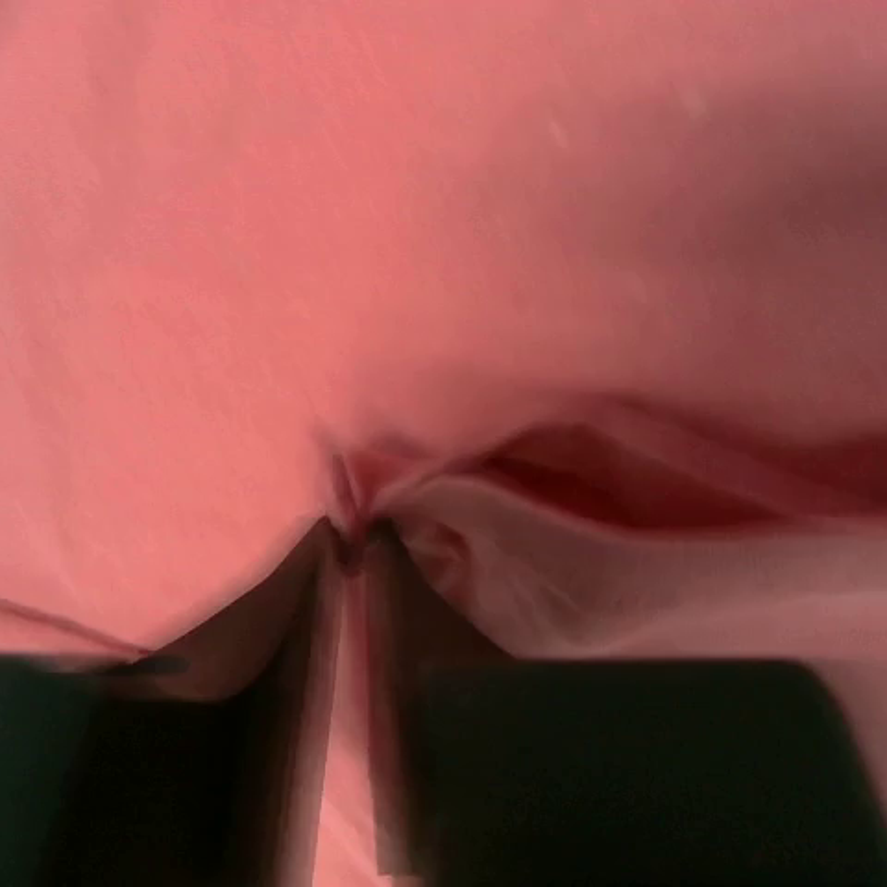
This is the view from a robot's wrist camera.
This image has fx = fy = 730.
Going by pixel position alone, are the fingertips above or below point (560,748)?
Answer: Above
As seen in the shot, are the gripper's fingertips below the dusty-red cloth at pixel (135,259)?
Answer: Yes
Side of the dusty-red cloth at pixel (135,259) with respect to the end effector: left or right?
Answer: Left
